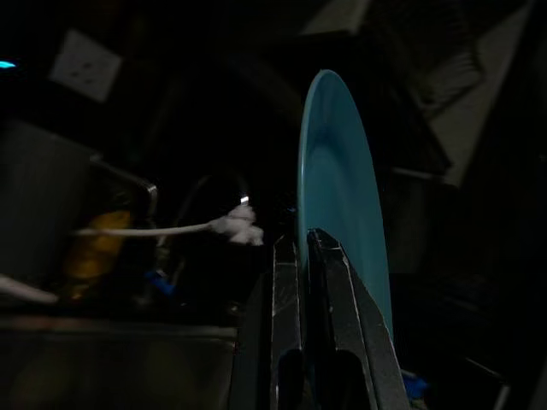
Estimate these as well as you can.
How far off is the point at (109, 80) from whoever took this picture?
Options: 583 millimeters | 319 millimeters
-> 583 millimeters
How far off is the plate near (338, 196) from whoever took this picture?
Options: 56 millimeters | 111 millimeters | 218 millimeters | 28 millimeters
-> 218 millimeters
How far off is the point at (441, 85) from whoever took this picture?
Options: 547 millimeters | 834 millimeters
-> 834 millimeters
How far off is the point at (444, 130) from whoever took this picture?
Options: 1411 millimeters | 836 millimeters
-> 836 millimeters
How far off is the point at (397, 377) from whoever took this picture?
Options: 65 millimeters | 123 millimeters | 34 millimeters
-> 65 millimeters
